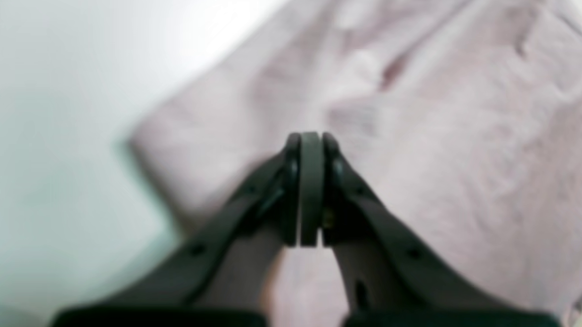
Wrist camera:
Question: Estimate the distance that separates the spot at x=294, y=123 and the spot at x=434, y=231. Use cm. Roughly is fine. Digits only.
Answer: 15

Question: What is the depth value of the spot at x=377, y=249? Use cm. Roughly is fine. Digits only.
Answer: 7

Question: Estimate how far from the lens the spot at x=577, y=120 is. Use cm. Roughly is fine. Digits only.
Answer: 32

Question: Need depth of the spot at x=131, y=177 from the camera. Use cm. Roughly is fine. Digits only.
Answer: 13

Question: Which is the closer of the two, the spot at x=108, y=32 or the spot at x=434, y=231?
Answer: spot at x=108, y=32

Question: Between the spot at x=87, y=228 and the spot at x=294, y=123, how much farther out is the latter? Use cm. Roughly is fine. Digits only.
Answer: 4

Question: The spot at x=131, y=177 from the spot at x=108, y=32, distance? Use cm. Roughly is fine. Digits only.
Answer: 7

